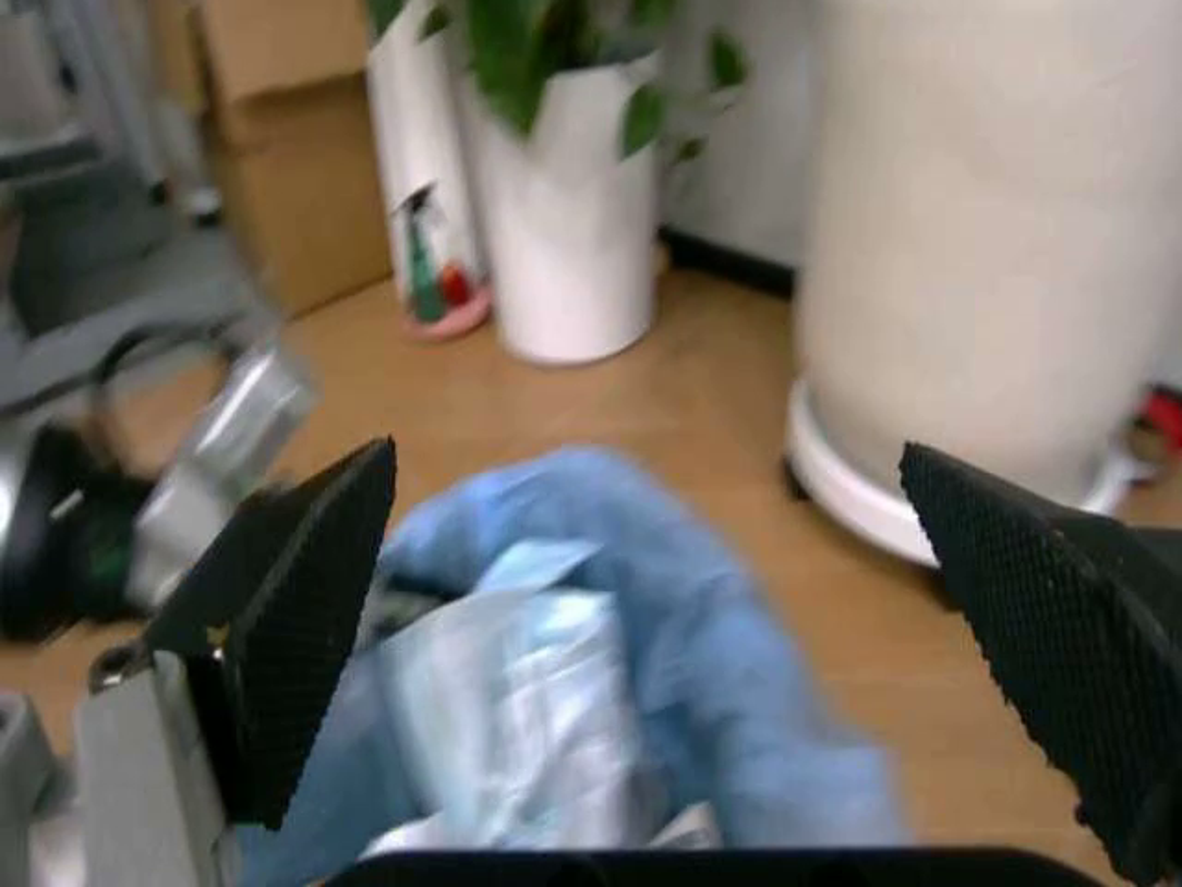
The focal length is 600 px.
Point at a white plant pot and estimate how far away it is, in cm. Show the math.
Pixel: (567, 211)
Edge pixels: (482, 222), (653, 205)
Apparent span = √((653 - 482)² + (222 - 205)²) = 172 px
Real span ≈ 34.0 cm
Distance from the camera = focal length × real span / apparent span = 600 × 34.0 / 172 = 118.6 cm
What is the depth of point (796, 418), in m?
0.851
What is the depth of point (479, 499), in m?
0.290
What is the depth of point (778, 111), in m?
1.227
